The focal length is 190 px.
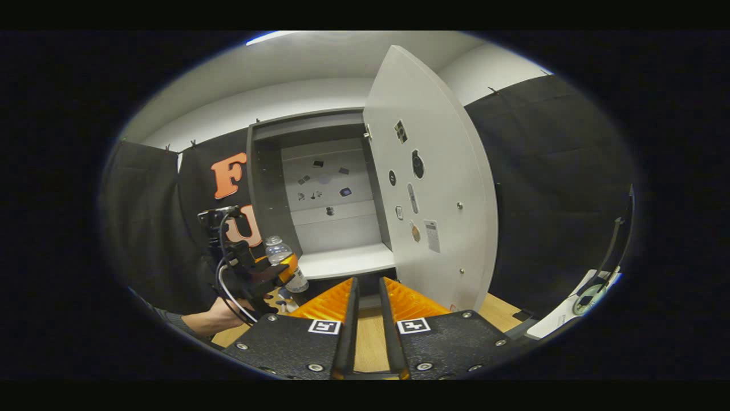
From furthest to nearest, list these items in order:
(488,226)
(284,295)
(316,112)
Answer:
1. (284,295)
2. (316,112)
3. (488,226)

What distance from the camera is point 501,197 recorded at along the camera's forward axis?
3.104 feet

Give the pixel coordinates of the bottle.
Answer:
(297, 282)

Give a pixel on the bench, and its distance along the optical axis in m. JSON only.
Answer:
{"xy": [368, 347], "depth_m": 0.482}

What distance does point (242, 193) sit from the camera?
904mm

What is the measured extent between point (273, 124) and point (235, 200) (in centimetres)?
68.6

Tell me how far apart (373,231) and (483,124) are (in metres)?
1.10

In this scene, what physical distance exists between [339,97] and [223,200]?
4.741ft

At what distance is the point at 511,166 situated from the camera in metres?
0.83

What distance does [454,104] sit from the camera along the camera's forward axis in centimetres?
14.2

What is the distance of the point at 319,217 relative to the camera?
83.4cm

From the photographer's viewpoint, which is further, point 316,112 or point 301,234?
point 301,234

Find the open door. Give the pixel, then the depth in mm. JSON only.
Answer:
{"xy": [436, 188], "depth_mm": 231}

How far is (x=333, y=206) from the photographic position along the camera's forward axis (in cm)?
84.1

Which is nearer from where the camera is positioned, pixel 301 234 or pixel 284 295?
pixel 284 295

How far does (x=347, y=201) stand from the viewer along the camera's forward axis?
850mm

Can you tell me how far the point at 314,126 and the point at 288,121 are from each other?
9.6 cm

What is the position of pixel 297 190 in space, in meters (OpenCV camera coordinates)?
(-0.319, -0.104, 0.796)

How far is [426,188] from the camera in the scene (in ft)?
0.85

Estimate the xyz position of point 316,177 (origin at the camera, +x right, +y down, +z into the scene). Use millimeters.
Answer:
(-232, -170, 809)
